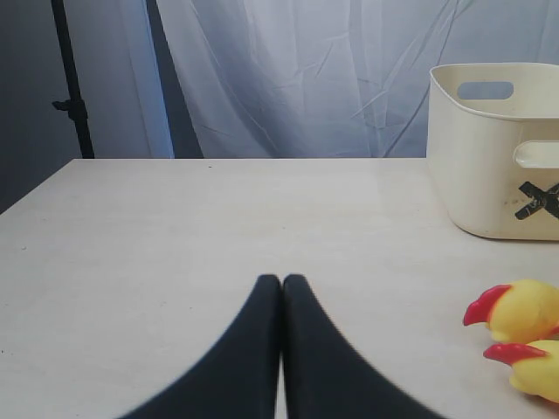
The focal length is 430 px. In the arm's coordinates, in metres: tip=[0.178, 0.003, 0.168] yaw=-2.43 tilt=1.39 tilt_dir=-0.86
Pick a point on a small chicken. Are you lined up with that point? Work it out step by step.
Small chicken: pixel (519, 310)
Going straight down, the gripper lands: below the picture
Gap right in the picture ≈ 0.173 m
Gap up in the picture ≈ 0.144 m
Picture right, in the arm's axes = (cos(yaw), sin(yaw)) = (cos(-2.43), sin(-2.43)) = (-0.757, -0.653)
Picture up, in the arm's axes = (-sin(yaw), cos(yaw)) = (0.653, -0.757)
Move = gap right * picture right + gap up * picture up = 0.173 * (-0.757, -0.653) + 0.144 * (0.653, -0.757) = (-0.037, -0.222) m
Goal = tip + move = (0.178, 0.003) + (-0.037, -0.222) = (0.141, -0.219) m
Length of the move = sqrt((-0.037)^2 + (-0.222)^2) = 0.225 m
Lined up (within 0.02 m)? 0.225 >= 0.02, so no
